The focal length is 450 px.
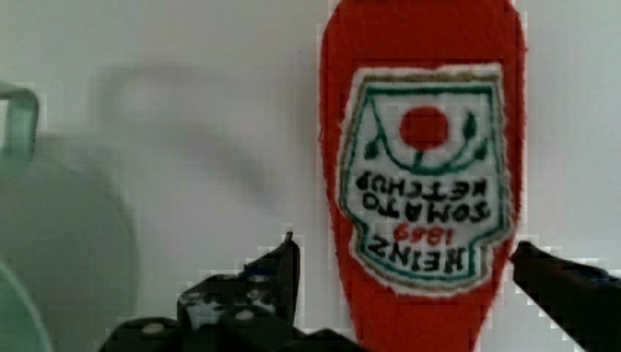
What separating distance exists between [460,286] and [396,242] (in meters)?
0.026

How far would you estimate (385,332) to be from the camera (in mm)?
159

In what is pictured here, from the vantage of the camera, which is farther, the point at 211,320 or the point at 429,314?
the point at 429,314

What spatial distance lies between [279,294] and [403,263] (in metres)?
0.055

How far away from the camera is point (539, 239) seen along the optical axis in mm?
187

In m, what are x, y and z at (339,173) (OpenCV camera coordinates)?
(0.007, 0.001, 0.154)

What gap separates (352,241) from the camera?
0.157 m

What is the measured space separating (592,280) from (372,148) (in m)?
0.073

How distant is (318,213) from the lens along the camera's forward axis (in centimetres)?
20.0

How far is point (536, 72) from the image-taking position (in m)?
0.182

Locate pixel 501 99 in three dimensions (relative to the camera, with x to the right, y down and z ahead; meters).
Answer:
(0.058, -0.023, 0.142)

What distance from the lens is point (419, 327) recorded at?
15.6 centimetres

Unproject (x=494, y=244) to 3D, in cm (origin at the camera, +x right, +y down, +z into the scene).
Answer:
(5.9, 2.4, 15.0)

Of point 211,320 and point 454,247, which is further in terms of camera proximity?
point 454,247

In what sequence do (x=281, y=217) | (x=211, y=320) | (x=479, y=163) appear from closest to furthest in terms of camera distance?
(x=211, y=320)
(x=479, y=163)
(x=281, y=217)

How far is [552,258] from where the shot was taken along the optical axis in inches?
5.83

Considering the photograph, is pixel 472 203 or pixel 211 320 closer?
pixel 211 320

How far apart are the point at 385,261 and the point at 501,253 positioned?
0.125 ft

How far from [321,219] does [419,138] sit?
2.79 inches

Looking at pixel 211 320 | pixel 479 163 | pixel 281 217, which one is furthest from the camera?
pixel 281 217

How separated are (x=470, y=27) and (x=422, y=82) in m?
0.022

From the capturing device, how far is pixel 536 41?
181mm

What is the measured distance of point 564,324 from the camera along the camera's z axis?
0.454 feet
